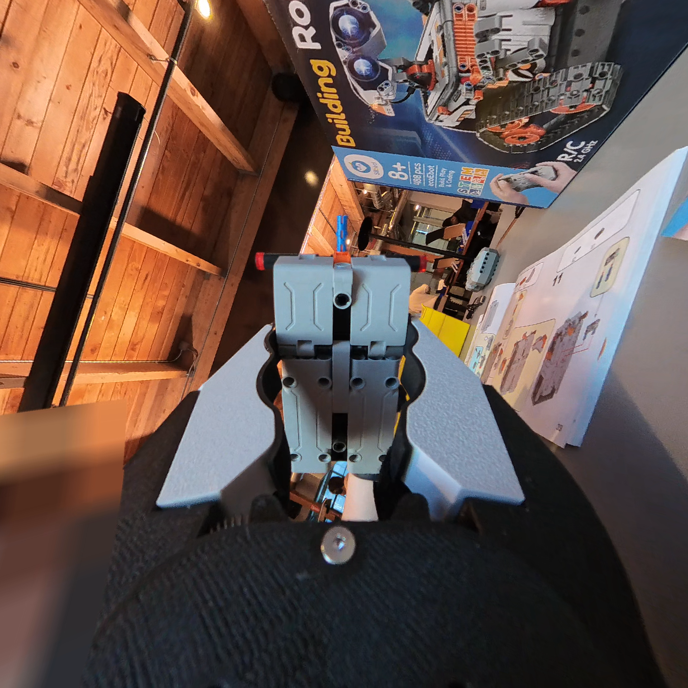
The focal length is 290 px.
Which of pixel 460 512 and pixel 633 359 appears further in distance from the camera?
pixel 633 359

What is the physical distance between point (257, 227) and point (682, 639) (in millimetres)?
3754

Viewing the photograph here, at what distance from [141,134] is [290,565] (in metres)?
3.29

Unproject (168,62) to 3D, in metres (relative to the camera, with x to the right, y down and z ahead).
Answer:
(-1.279, -2.048, 2.100)

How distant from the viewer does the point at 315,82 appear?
0.22 meters

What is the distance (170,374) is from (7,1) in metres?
2.70

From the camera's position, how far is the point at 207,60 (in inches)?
104.84

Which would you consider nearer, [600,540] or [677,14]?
[600,540]

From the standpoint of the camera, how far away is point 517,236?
407 millimetres

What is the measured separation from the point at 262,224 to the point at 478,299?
332.6cm

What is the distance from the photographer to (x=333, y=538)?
0.171ft

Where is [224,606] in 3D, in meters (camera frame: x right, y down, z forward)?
(-0.018, 0.039, 0.043)

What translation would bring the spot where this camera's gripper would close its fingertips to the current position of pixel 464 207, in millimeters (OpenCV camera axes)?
(1674, -1877, 3849)

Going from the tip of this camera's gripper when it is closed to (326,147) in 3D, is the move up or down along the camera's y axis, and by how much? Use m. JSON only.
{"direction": "up", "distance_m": 2.188}

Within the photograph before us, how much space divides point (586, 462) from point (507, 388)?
0.345 feet

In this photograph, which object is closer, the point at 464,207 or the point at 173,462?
the point at 173,462

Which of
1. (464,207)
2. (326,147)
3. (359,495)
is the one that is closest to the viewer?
(359,495)

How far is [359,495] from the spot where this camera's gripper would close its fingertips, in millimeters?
402

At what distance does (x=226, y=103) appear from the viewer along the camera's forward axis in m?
2.98

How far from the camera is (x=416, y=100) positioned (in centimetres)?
20.9

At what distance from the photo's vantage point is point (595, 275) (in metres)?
0.14

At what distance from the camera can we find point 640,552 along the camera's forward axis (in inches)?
2.90

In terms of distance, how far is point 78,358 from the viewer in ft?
6.76

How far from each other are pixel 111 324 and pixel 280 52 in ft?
10.96

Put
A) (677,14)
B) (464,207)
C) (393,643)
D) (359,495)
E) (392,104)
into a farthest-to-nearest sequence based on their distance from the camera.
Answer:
(464,207) → (359,495) → (392,104) → (677,14) → (393,643)

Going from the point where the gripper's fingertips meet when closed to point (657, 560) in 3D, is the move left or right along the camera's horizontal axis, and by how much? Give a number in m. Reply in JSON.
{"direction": "right", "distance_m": 0.077}

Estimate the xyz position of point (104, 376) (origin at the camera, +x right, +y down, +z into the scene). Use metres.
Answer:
(-2.046, 0.280, 2.462)
